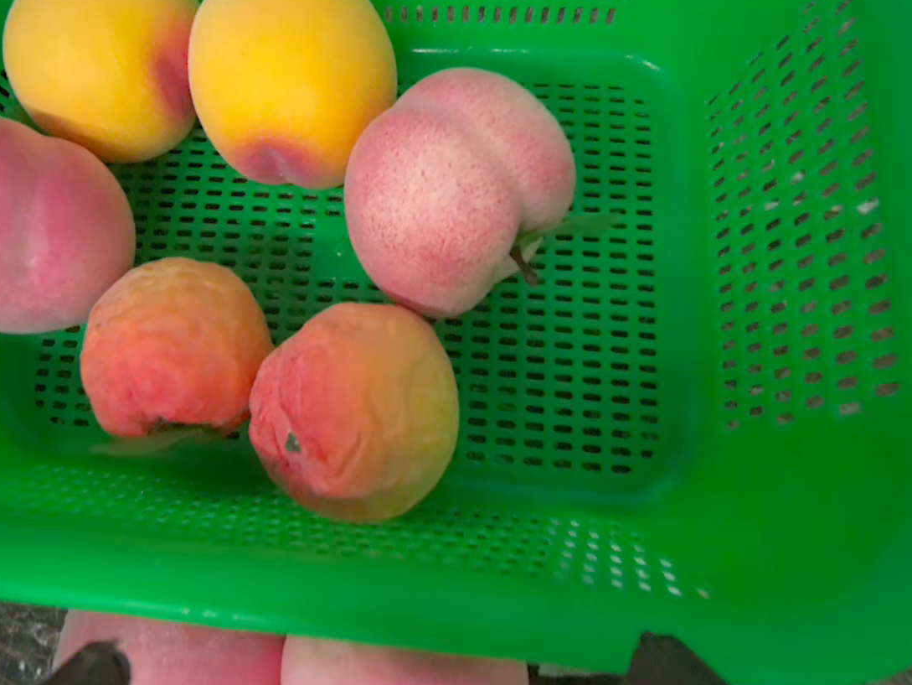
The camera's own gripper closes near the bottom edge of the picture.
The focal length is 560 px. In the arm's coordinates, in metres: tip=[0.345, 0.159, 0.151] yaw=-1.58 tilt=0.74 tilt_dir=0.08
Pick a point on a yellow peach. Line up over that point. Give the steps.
Yellow peach: pixel (100, 12)
Going straight down, the gripper lands at: (398, 621)
Gap right in the picture ≈ -0.113 m
Gap up in the picture ≈ 0.192 m
Picture right, in the arm's axes = (cos(yaw), sin(yaw)) = (cos(-1.58), sin(-1.58)) = (-0.009, -1.000)
Picture up, in the arm's axes = (-sin(yaw), cos(yaw)) = (1.000, -0.009)
Move = gap right × picture right + gap up × picture up = -0.113 × (-0.009, -1.000) + 0.192 × (1.000, -0.009) = (0.193, 0.111) m
Goal = tip + move = (0.345, 0.159) + (0.193, 0.111) = (0.538, 0.270) m
Distance to move = √(0.193² + 0.111²) = 0.223 m
Already lined up (within 0.02 m)? 0.223 ≥ 0.02, so no
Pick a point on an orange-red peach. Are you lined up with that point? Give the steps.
Orange-red peach: pixel (178, 338)
Going straight down, the gripper lands at: (398, 621)
Gap right in the picture ≈ -0.074 m
Gap up in the picture ≈ 0.074 m
Picture right, in the arm's axes = (cos(yaw), sin(yaw)) = (cos(-1.58), sin(-1.58)) = (-0.009, -1.000)
Picture up, in the arm's axes = (-sin(yaw), cos(yaw)) = (1.000, -0.009)
Move = gap right × picture right + gap up × picture up = -0.074 × (-0.009, -1.000) + 0.074 × (1.000, -0.009) = (0.075, 0.073) m
Goal = tip + move = (0.345, 0.159) + (0.075, 0.073) = (0.420, 0.232) m
Distance to move = √(0.075² + 0.073²) = 0.105 m
Lined up (within 0.02 m)? 0.105 ≥ 0.02, so no
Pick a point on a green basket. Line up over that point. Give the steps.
Green basket: pixel (737, 470)
Going straight down, the gripper lands at: (398, 621)
Gap right in the picture ≈ 0.119 m
Gap up in the picture ≈ 0.037 m
Picture right, in the arm's axes = (cos(yaw), sin(yaw)) = (cos(-1.58), sin(-1.58)) = (-0.009, -1.000)
Picture up, in the arm's axes = (-sin(yaw), cos(yaw)) = (1.000, -0.009)
Move = gap right × picture right + gap up × picture up = 0.119 × (-0.009, -1.000) + 0.037 × (1.000, -0.009) = (0.036, -0.119) m
Goal = tip + move = (0.345, 0.159) + (0.036, -0.119) = (0.381, 0.040) m
Distance to move = √(0.036² + (-0.119)²) = 0.124 m
Already lined up (within 0.02 m)? 0.124 ≥ 0.02, so no
